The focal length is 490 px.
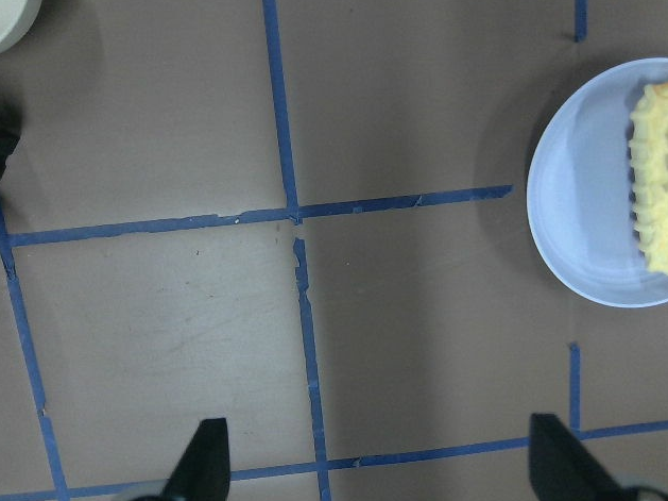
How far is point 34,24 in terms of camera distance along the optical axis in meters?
0.372

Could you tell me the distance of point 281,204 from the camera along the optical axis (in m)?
0.410

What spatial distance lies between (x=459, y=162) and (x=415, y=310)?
13.2cm

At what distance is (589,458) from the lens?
117mm

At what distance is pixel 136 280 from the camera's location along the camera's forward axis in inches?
16.41

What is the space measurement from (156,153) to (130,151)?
21 millimetres

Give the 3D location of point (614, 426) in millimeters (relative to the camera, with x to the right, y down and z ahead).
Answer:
(268, 167, 468)

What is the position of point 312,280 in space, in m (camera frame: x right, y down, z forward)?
(-0.018, 0.026, 0.424)

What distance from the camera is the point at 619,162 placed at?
0.413m

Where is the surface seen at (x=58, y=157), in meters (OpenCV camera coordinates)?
(-0.219, -0.074, 0.393)

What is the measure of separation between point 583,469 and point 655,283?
1.261 feet

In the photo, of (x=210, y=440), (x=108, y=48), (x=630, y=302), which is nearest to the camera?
(x=210, y=440)

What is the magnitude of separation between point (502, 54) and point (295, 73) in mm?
166

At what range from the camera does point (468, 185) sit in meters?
0.414

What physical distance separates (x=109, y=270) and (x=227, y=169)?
0.132 meters

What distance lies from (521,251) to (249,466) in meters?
0.315

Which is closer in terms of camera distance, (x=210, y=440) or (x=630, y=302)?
(x=210, y=440)

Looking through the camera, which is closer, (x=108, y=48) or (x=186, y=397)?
(x=108, y=48)

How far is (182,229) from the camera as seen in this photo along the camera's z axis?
41.0 cm

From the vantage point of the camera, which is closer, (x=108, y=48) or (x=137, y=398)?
(x=108, y=48)

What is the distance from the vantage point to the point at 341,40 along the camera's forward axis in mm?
385

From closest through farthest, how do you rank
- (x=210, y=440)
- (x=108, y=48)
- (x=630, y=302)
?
(x=210, y=440) < (x=108, y=48) < (x=630, y=302)

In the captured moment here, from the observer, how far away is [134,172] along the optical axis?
399 mm
